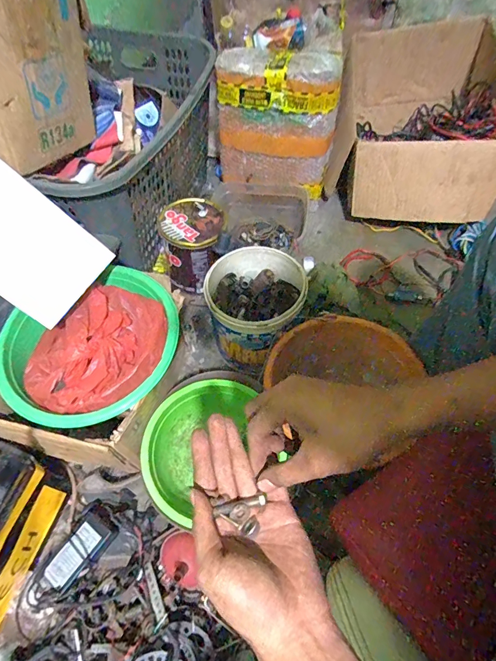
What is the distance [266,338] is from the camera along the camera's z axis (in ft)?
2.203

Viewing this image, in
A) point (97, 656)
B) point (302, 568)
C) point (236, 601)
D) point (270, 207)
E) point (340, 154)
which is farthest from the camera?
point (270, 207)

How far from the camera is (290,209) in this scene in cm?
97.9

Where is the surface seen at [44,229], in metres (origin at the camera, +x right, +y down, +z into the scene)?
(-0.301, -0.150, 0.569)

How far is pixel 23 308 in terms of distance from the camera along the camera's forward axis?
0.552 meters

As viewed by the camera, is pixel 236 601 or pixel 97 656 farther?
pixel 97 656

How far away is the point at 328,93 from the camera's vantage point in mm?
761

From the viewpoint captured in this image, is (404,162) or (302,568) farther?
(404,162)

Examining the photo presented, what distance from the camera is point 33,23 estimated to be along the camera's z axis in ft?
1.625

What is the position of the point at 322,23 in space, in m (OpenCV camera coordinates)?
(0.173, -0.711, 0.889)

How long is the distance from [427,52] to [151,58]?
0.739 metres

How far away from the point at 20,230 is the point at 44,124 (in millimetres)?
169

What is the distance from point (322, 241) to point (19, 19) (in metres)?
0.718

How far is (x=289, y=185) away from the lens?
946 millimetres

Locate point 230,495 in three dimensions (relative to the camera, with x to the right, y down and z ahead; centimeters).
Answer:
(-1.5, 14.2, 32.9)

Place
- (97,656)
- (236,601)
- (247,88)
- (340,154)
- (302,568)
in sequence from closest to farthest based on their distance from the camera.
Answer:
(236,601) < (302,568) < (97,656) < (247,88) < (340,154)

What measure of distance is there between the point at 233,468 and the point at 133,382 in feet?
0.859

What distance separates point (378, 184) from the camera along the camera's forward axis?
0.879 meters

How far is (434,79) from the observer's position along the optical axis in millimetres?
1094

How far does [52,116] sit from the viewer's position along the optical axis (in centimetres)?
58.4

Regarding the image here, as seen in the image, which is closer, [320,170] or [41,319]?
[41,319]

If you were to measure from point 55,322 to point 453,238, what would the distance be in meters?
0.894

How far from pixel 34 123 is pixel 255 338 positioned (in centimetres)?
47.0
